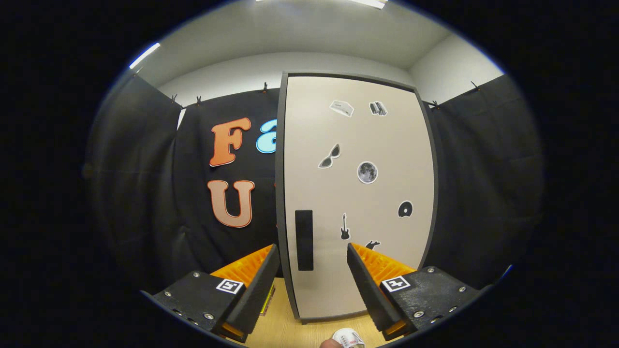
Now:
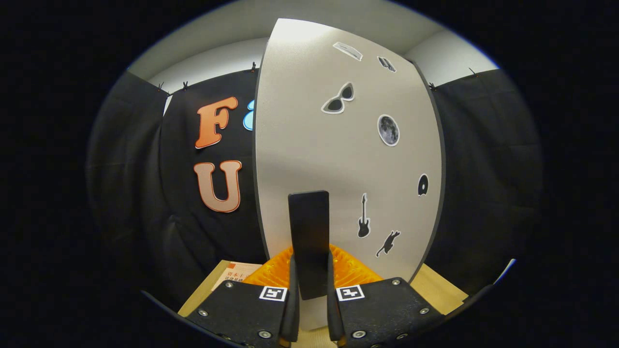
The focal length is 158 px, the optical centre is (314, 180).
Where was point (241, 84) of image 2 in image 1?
[253, 105]
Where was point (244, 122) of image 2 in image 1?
[257, 145]
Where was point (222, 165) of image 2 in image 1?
[236, 184]
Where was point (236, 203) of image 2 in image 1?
[248, 220]
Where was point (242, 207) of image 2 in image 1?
[253, 223]
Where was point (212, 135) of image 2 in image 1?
[226, 154]
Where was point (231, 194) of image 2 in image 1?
[243, 211]
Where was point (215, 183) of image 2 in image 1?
[228, 201]
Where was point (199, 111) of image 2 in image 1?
[213, 129]
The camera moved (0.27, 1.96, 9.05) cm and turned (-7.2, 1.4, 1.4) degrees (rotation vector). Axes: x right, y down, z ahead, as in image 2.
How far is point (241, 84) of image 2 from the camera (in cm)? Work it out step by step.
Same point in image 1: (253, 105)
Lens distortion: too large to triangulate
Estimated depth: about 64.8 cm
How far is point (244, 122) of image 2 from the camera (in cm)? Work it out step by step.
Same point in image 1: (257, 145)
Lens distortion: too large to triangulate
Estimated depth: about 65.7 cm
